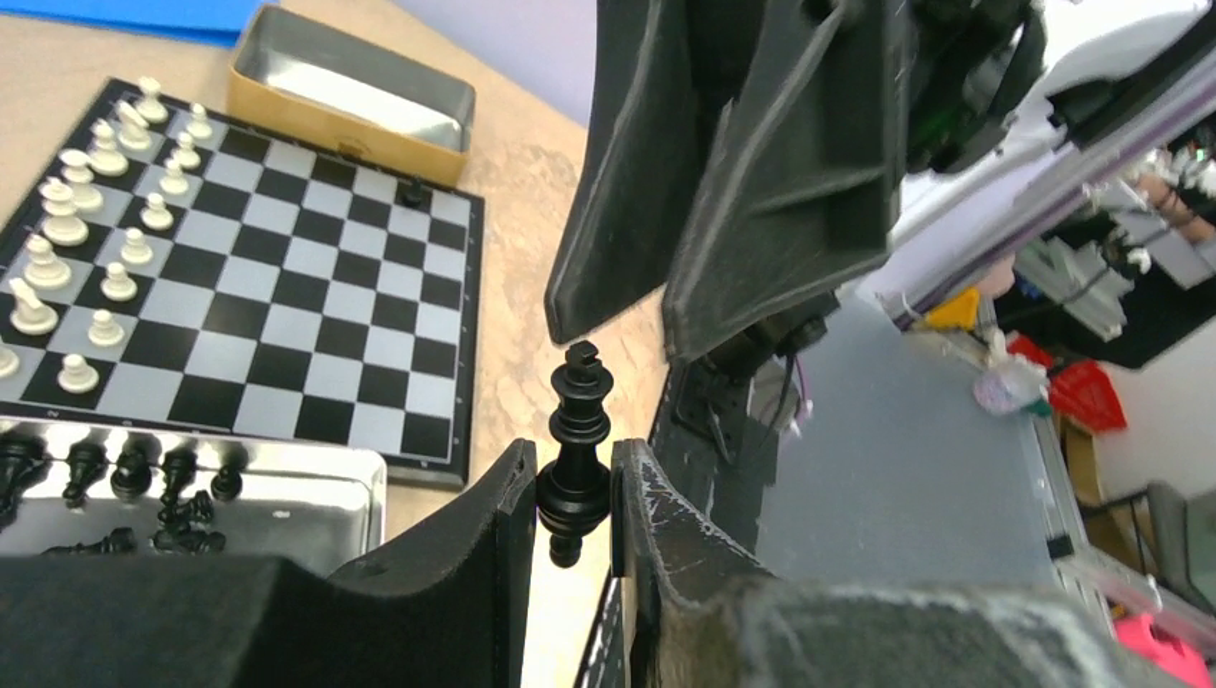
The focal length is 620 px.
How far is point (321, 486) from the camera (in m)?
0.370
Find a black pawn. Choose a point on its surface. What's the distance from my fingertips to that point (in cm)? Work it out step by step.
Where the fingertips would meet: pixel (584, 454), depth ≈ 14.8 cm
Black pawn: pixel (86, 455), depth ≈ 31.3 cm
Ahead = object depth − fingertip depth = 31.3 − 14.8 = 16.5 cm
Right of the fingertips ≈ -26.5 cm
Down from the fingertips ≈ 2.9 cm
Distance = √(ahead² + right² + down²) = √(16.5² + (-26.5)² + 2.9²) = 31.4 cm
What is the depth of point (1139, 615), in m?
0.701
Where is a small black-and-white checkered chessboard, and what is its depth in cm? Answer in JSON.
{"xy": [297, 321], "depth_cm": 40.9}
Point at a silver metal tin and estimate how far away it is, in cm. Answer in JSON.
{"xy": [301, 58], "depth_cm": 56.0}
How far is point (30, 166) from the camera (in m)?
0.396
